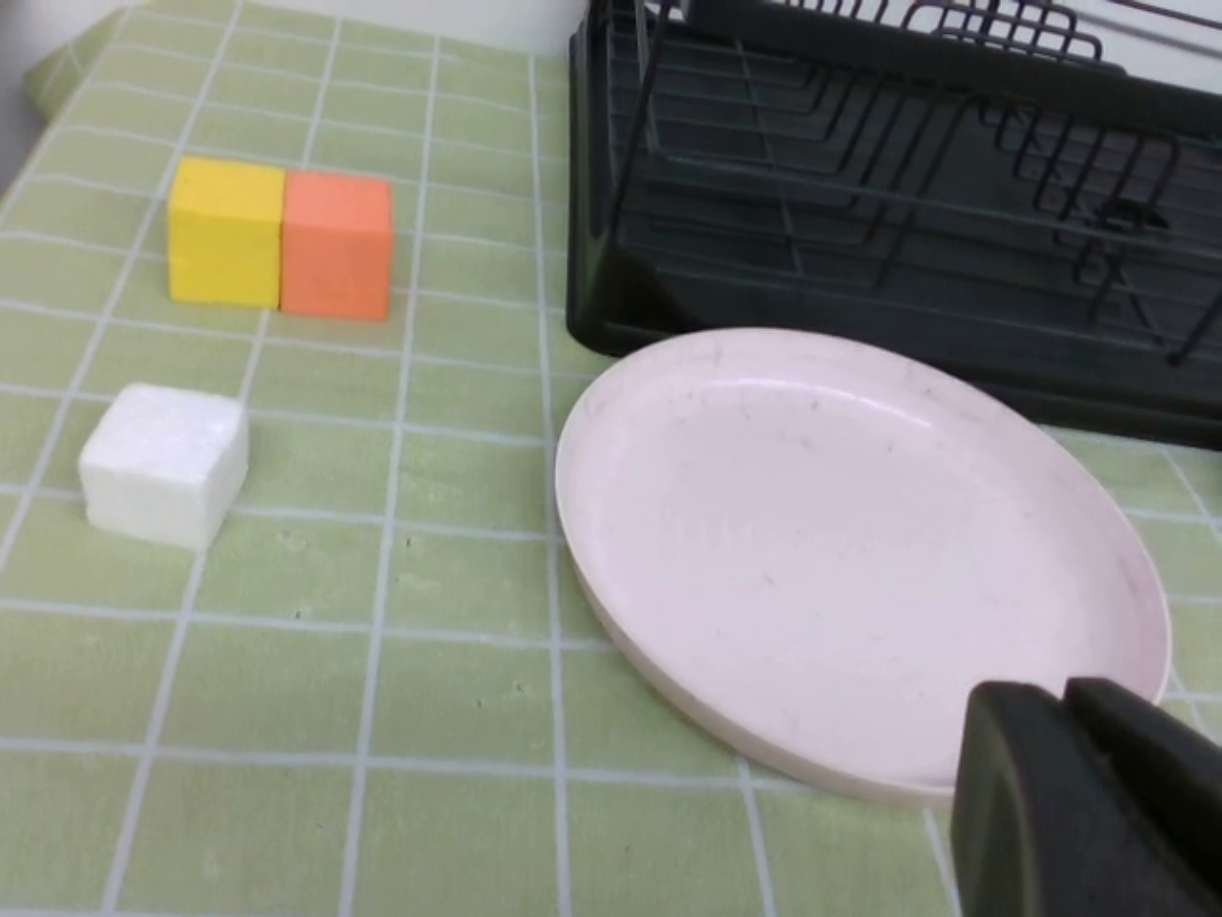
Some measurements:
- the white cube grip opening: 4.3 centimeters
